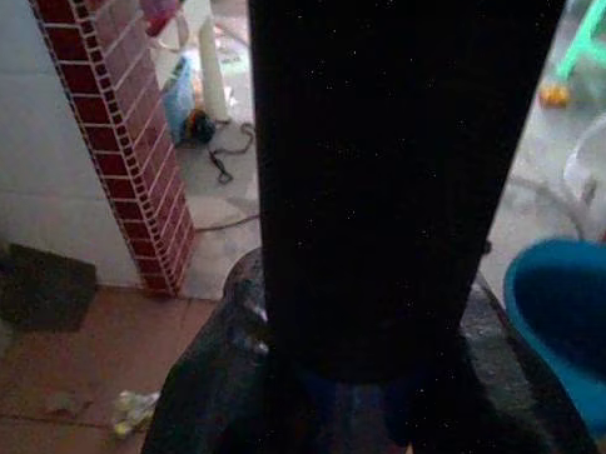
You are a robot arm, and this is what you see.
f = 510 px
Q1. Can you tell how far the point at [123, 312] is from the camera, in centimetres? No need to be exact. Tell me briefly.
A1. Along the camera's viewing axis, the point at [123, 312] is 100 centimetres out.

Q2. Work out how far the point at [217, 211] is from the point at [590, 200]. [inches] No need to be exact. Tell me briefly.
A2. From the point at [217, 211] to the point at [590, 200] it is 33 inches.

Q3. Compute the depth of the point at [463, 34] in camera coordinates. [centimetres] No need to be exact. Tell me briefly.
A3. The distance between the lens and the point at [463, 34] is 6 centimetres.

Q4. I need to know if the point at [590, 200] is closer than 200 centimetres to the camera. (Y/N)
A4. Y

